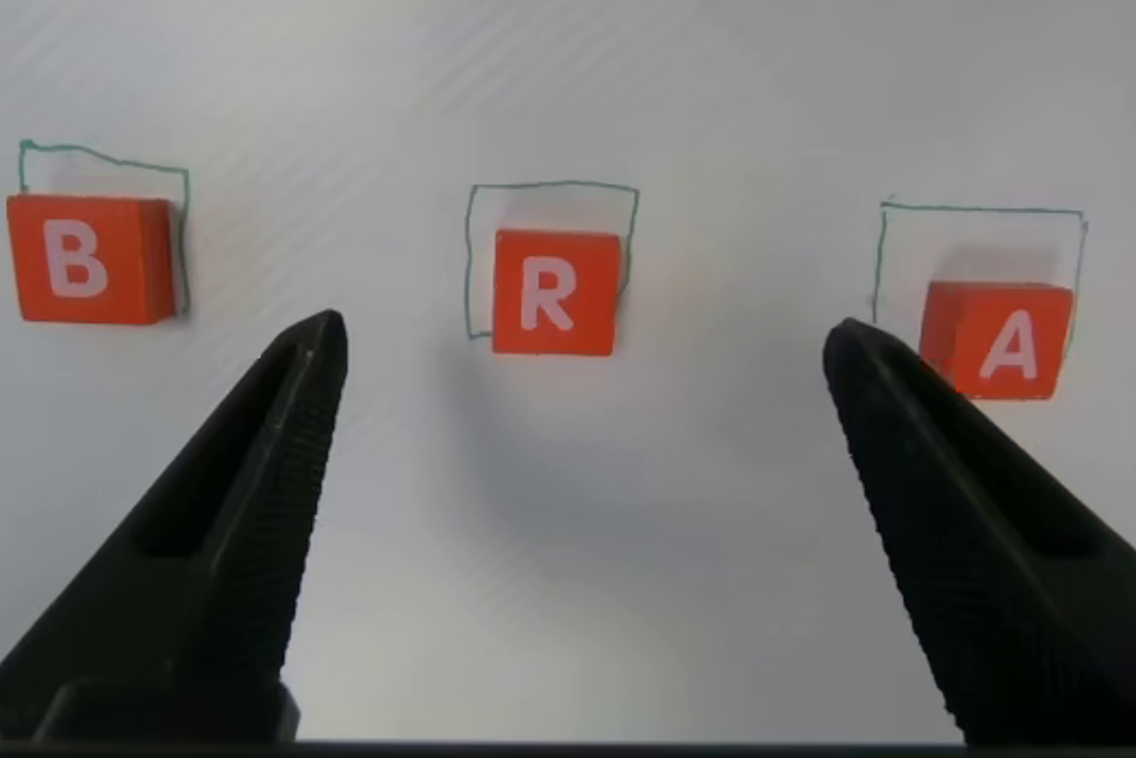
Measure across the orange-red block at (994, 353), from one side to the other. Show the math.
True size ≈ 2.9 cm
Edge pixels: (993, 399), (997, 286)
Size in the image = √((997 − 993)² + (399 − 286)²) = 113 px
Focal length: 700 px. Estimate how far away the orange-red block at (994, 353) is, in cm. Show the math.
Distance = focal length × true size / size in the image = 700 × 2.9 / 113 = 18.0 cm
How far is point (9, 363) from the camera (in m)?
0.18
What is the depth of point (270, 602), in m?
0.09
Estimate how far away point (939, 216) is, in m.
0.18
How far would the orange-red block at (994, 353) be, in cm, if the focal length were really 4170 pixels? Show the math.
Distance = focal length × true size / size in the image = 4170 × 2.9 / 113 = 107.0 cm
